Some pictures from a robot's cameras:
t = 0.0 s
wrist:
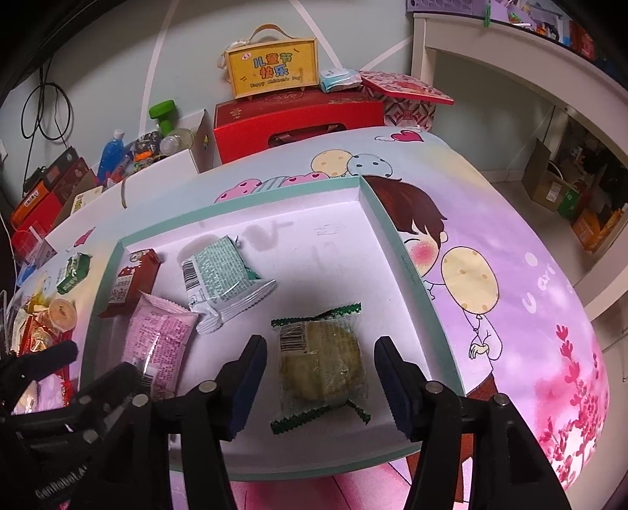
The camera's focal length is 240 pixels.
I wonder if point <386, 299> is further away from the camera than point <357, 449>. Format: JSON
{"estimate": true}

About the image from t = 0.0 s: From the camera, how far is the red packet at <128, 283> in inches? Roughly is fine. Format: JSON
{"estimate_in": 7}

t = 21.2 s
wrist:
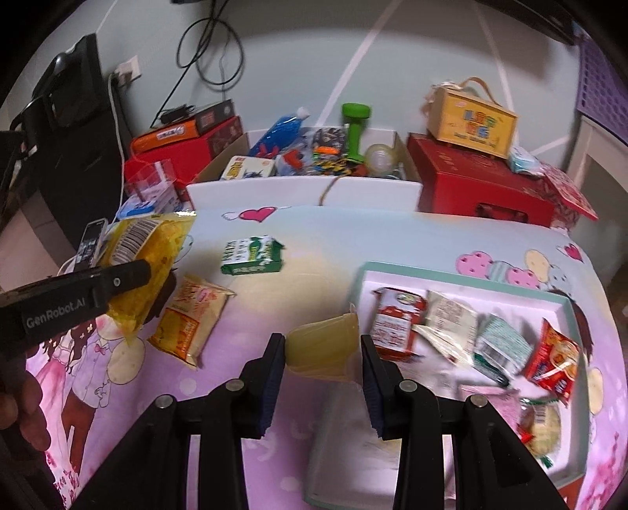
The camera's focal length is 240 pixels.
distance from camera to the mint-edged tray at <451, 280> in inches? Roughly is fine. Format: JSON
{"estimate_in": 9}

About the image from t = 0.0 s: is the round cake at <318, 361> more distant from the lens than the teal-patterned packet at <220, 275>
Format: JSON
{"estimate": false}

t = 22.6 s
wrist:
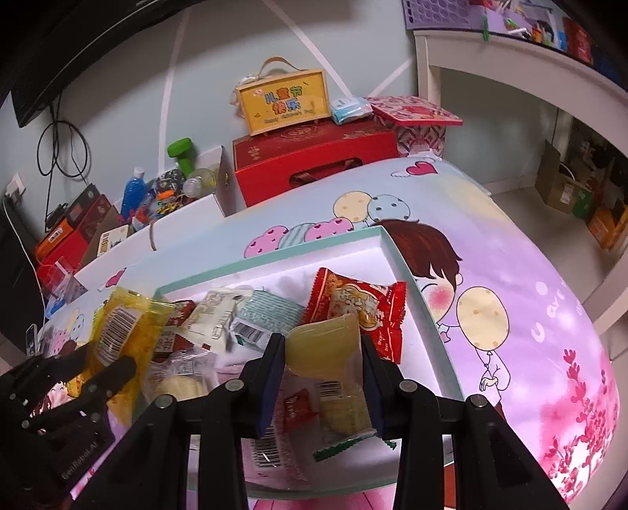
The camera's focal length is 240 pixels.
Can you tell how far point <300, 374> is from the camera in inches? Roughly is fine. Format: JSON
{"estimate_in": 4}

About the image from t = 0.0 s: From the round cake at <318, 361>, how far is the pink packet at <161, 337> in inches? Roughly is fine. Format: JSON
{"estimate_in": 4}

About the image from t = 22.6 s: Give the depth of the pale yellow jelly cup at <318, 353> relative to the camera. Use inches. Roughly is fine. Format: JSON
{"estimate_in": 4}

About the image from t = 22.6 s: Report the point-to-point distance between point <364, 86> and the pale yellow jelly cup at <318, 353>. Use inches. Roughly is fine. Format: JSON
{"estimate_in": 29}

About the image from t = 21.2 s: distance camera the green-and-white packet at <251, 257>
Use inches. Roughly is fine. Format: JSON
{"estimate_in": 11}

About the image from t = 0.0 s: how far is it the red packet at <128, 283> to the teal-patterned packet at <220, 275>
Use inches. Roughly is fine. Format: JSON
{"estimate_in": 4}

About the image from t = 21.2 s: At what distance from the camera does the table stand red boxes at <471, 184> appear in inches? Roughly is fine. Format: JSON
{"estimate_in": 14}

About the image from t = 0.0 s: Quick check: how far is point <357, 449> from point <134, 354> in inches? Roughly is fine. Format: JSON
{"estimate_in": 6}

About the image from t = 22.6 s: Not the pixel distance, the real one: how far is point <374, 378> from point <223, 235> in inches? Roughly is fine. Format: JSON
{"estimate_in": 13}

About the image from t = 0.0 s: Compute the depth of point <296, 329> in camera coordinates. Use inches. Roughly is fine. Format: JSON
{"estimate_in": 6}

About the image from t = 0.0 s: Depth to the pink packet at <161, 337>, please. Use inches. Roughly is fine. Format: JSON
{"estimate_in": 5}

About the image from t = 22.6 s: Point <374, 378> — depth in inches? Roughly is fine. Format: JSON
{"estimate_in": 3}

